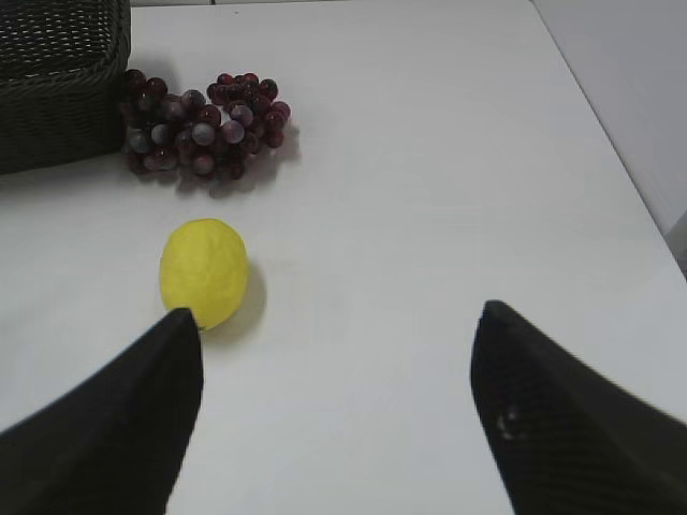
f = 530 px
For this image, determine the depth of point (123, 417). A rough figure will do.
83 mm
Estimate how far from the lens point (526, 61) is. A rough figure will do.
524 mm
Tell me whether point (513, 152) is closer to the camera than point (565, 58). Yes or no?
yes
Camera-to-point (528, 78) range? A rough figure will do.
508 mm
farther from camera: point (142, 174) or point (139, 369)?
point (142, 174)
